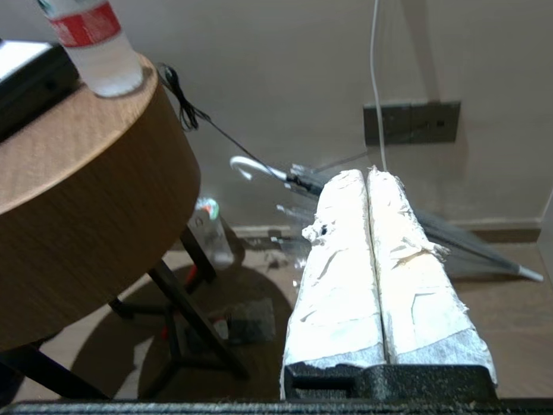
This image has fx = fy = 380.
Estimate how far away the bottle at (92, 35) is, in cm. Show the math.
Actual span ≈ 6.4 cm
Opposite edges: (66, 50), (118, 21)
Span in pixels = √((118 − 66)² + (50 − 21)²) = 60 px
Distance = focal length × actual span ÷ span in pixels = 380 × 6.4 ÷ 60 = 40.5 cm
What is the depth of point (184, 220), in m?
0.497
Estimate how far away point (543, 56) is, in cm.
62.2
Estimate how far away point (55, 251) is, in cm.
36.3
